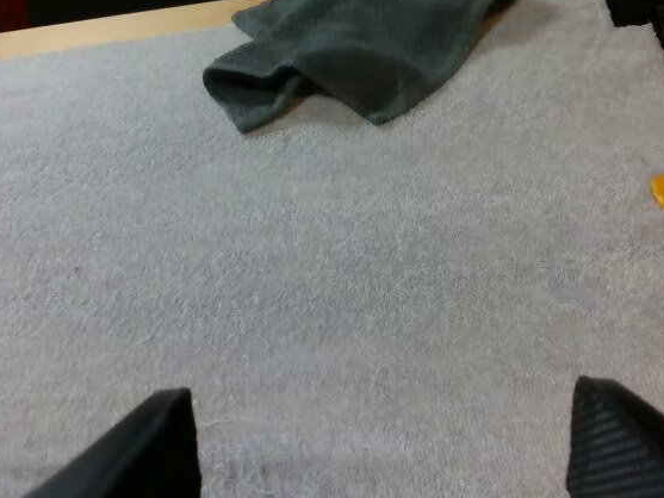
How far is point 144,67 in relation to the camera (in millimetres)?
675

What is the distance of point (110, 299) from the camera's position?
19.45 inches

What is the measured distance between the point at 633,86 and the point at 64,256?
0.426m

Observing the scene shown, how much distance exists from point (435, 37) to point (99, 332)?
33.9 centimetres

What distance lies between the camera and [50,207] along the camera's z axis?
22.83 inches

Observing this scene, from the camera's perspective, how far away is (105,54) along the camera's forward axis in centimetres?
69.9

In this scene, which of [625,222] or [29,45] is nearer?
[625,222]

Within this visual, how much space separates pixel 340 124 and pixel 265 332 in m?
0.196

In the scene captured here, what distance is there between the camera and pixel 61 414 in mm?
435

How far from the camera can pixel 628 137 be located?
486 millimetres

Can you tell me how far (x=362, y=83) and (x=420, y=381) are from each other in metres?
0.256

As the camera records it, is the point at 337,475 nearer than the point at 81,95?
Yes

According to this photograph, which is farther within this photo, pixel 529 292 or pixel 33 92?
pixel 33 92

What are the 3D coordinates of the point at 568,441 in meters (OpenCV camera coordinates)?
(0.115, 0.094, 0.351)

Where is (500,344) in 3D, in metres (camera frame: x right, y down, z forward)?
(0.093, 0.053, 0.399)

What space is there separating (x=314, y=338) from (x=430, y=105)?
22.1 centimetres

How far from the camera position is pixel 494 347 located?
39.8 centimetres

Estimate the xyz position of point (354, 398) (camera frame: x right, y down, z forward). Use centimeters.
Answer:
(1.2, 8.2, 39.6)

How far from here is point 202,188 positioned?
0.549 metres

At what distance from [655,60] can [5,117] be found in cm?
54.7

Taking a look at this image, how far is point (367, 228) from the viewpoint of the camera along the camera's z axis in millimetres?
483
